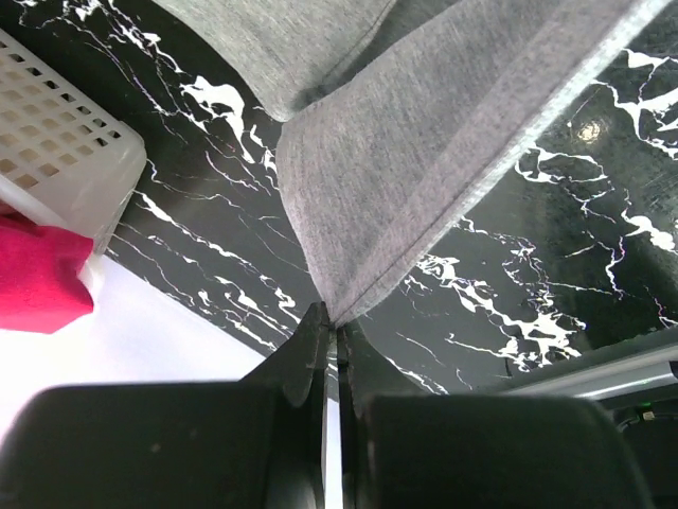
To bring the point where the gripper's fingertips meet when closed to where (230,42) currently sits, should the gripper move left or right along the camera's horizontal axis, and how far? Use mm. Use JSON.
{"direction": "left", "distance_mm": 52}

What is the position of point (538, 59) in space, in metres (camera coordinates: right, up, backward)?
(0.049, 0.049, -0.102)

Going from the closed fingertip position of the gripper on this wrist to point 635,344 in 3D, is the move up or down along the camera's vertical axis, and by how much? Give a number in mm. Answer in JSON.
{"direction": "down", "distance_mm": 37}

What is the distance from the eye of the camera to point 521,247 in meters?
0.24

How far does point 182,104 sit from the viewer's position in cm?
24.5

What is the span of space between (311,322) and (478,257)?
16.7 centimetres

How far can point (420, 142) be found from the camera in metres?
0.13

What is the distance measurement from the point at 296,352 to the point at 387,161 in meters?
0.07

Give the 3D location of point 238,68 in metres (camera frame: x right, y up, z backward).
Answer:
(-0.052, 0.097, -0.209)

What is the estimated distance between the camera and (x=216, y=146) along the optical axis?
25.9 cm

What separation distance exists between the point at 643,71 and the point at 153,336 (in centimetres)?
43.3

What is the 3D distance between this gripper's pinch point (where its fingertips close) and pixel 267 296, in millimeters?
216

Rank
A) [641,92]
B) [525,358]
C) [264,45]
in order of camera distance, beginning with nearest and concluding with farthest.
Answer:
[641,92]
[264,45]
[525,358]

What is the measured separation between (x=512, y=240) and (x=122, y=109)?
0.26 m

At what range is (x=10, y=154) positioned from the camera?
0.19 meters

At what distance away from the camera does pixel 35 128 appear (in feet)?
0.69

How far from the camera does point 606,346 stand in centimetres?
27.5

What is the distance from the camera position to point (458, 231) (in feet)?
0.81

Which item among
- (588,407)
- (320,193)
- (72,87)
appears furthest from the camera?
(72,87)

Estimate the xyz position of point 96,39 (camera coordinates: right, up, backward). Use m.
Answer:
(-0.139, 0.124, -0.232)

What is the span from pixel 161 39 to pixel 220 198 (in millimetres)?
104

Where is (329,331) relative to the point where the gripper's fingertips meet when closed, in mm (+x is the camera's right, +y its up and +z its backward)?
(-1, -2, 31)

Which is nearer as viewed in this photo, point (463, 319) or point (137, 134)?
point (137, 134)

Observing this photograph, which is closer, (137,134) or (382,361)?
(382,361)

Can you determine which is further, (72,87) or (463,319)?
(463,319)

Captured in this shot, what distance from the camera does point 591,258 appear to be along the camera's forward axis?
9.08 inches

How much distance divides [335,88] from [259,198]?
106mm
